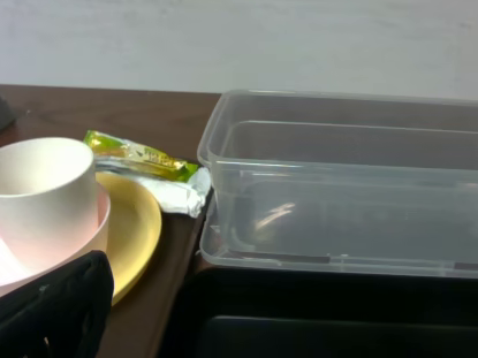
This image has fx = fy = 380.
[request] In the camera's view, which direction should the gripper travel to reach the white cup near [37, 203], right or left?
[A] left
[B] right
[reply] [A]
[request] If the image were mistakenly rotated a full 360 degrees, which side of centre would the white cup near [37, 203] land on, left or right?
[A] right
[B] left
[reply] [B]
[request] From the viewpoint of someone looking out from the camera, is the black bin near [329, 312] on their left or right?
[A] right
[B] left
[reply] [A]
